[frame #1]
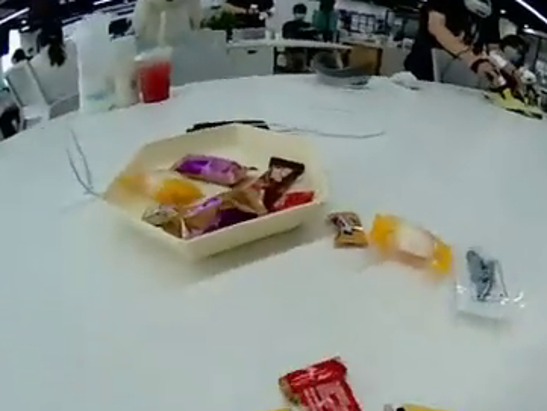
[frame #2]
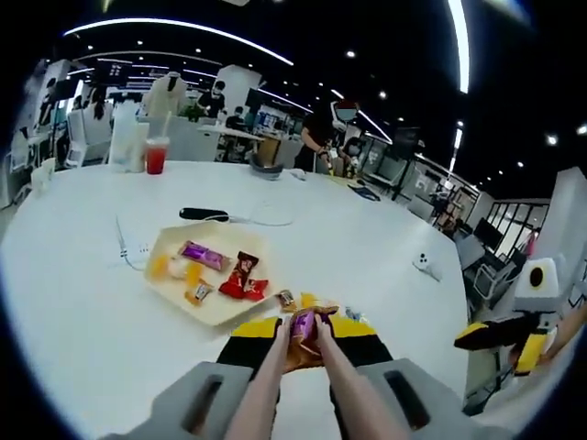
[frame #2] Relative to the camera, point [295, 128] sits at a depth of 5363 millimetres.
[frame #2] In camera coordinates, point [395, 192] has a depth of 1856 millimetres.
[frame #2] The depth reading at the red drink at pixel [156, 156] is 487 millimetres.
